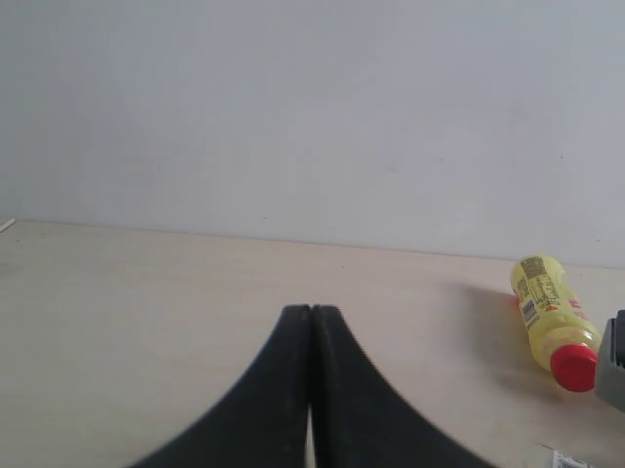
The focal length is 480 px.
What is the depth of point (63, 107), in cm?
61.9
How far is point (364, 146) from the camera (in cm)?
65.0
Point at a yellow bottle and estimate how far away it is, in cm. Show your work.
Position in the image: (546, 312)
Edge pixels: (528, 340), (582, 310)
Apparent size = √((582 - 528)² + (340 - 310)²) = 62 px
Real size ≈ 5.9 cm
Depth = focal length × real size / apparent size = 480 × 5.9 / 62 = 45.7 cm
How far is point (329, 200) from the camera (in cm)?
68.4
